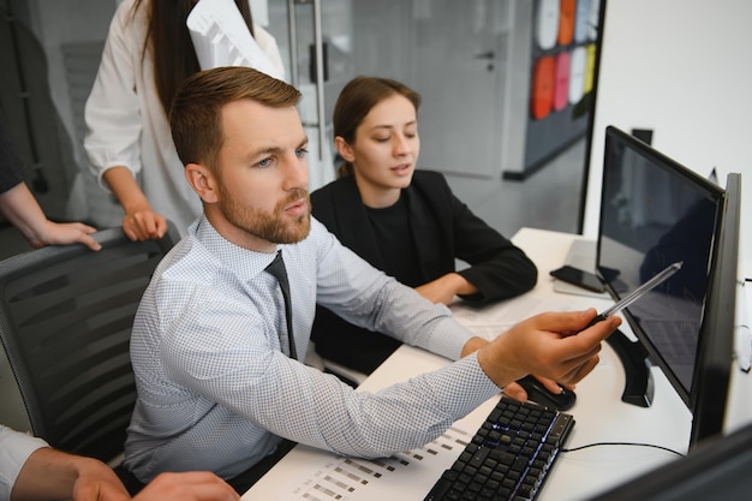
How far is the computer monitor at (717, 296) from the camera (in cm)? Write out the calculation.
Opposite edges: (738, 172), (705, 441)
Real size ≈ 24.1 cm
Size in the image = √((738 - 705)² + (441 - 172)²) = 271 px
Focal length ≈ 650 px
Distance = focal length × real size / size in the image = 650 × 24.1 / 271 = 57.8 cm
